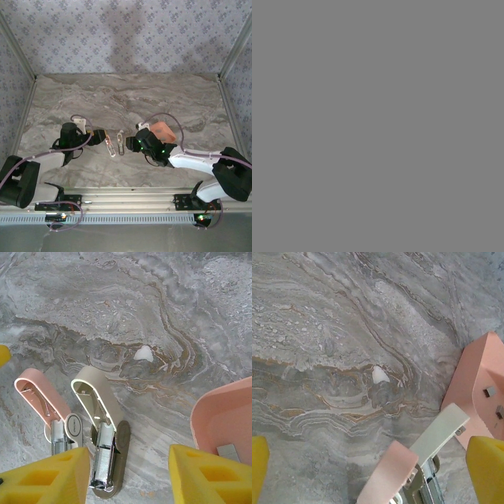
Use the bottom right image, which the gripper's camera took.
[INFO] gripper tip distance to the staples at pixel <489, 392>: 311 mm
